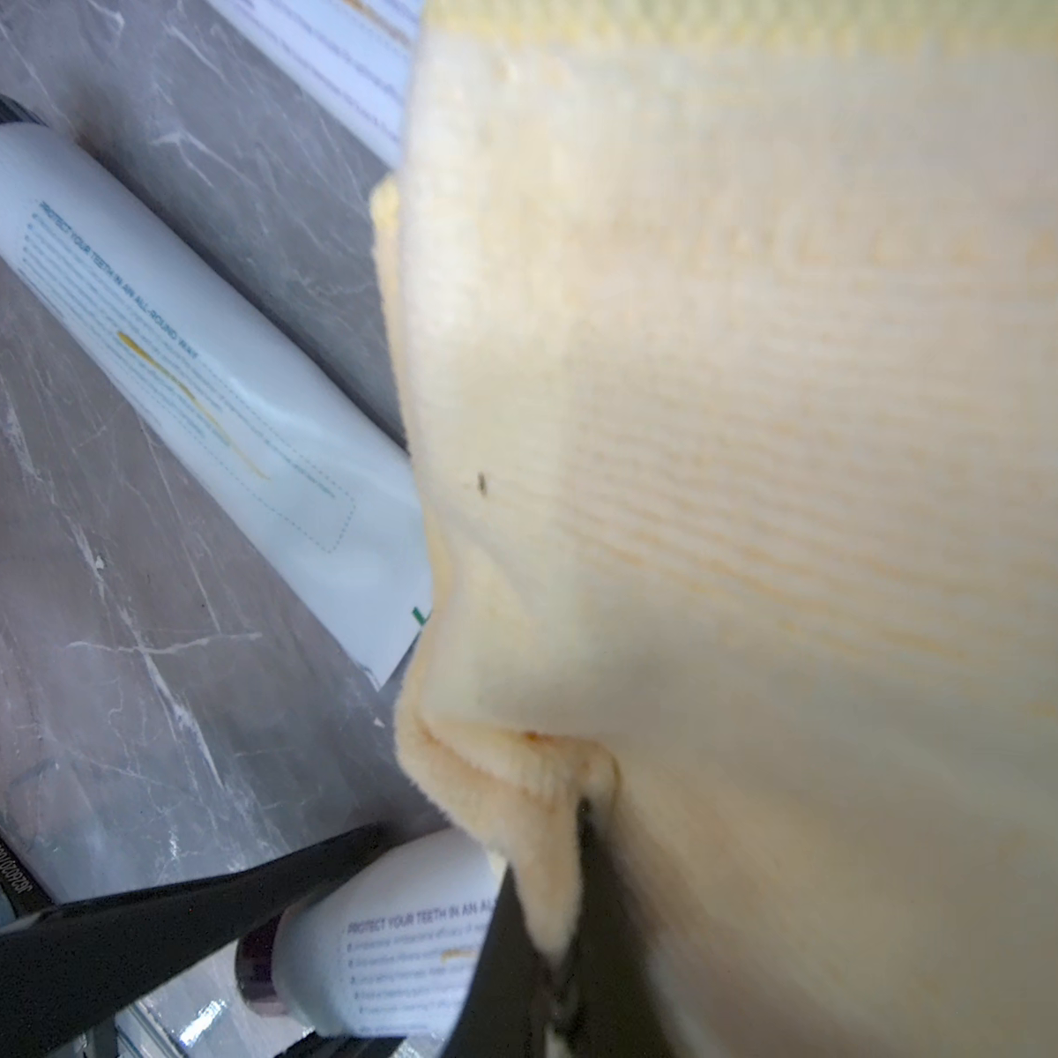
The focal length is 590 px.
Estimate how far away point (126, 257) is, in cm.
13.2
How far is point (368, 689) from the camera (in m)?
0.147
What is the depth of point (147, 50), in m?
0.148
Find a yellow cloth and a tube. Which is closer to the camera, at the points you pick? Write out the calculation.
Yellow cloth: pixel (907, 324), depth ≈ 4.9 cm
Tube: pixel (296, 465), depth ≈ 12.6 cm
Compare the depths: 4.9 < 12.6
Closer to the camera: yellow cloth
